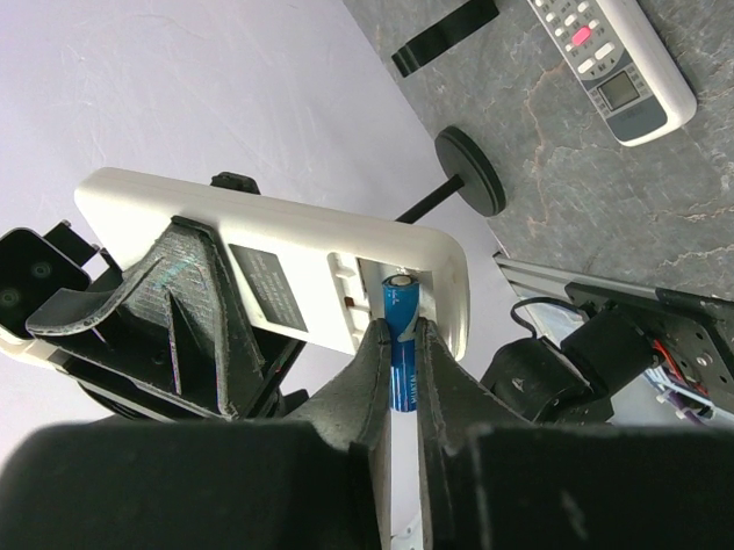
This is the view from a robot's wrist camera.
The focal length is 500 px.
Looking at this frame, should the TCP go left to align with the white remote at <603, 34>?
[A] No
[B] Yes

A

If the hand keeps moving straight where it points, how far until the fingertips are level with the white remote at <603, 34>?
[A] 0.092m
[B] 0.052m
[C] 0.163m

C

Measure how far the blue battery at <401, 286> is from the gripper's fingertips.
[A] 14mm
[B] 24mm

B

